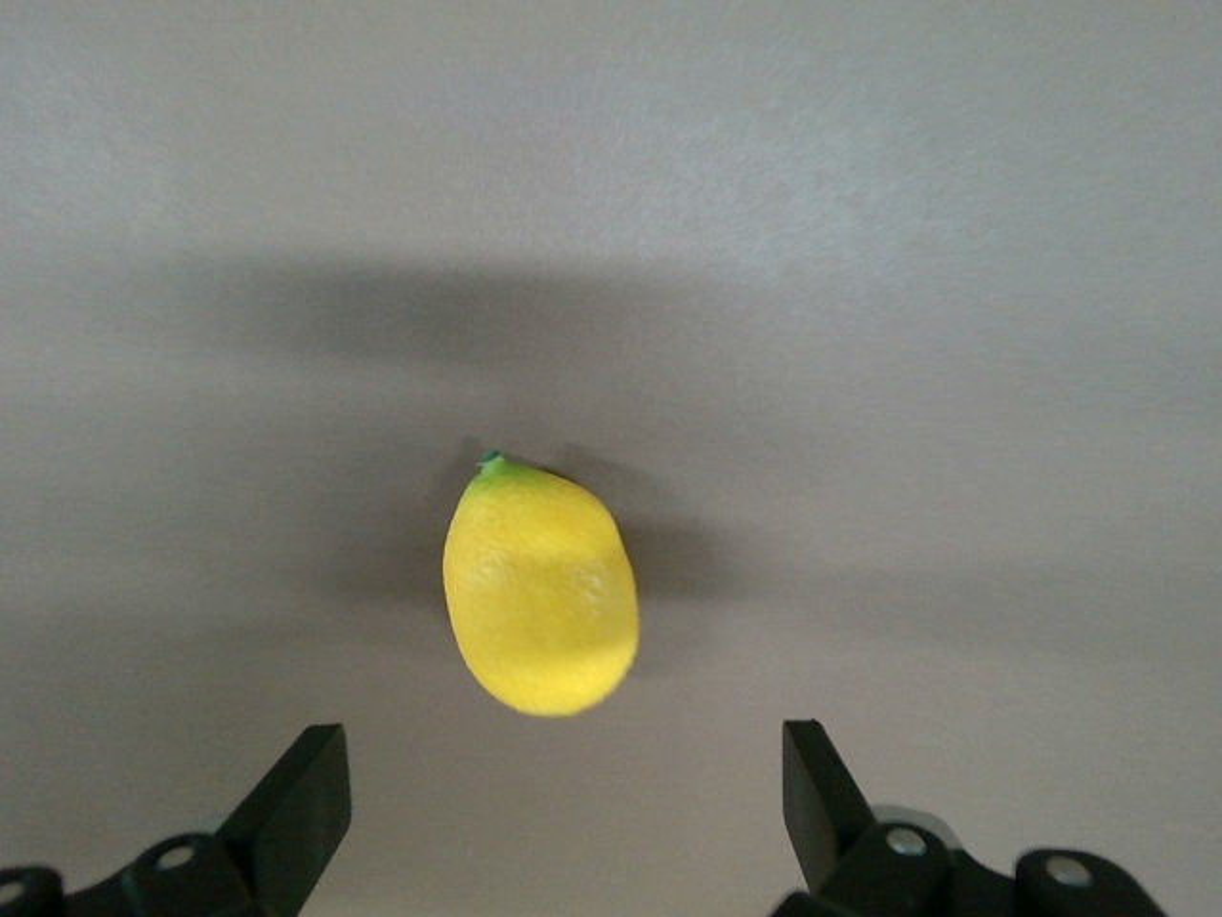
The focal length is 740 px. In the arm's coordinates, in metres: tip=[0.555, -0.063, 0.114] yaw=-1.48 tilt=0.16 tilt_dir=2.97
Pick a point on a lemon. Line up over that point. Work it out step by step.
Lemon: pixel (541, 587)
Where the gripper would land: (586, 603)
Offset right in the image ≈ -0.013 m
Offset up in the image ≈ 0.006 m
Image right, in the arm's axes = (cos(yaw), sin(yaw)) = (cos(-1.48), sin(-1.48)) = (0.091, -0.996)
Image up, in the arm's axes = (-sin(yaw), cos(yaw)) = (0.996, 0.091)
Move = offset right * image right + offset up * image up = -0.013 * (0.091, -0.996) + 0.006 * (0.996, 0.091) = (0.005, 0.013) m
Target = tip + move = (0.555, -0.063) + (0.005, 0.013) = (0.560, -0.050) m
Distance to move = sqrt(0.005^2 + 0.013^2) = 0.014 m
Lined up to begin with (within 0.02 m)? 0.014 < 0.02, so yes
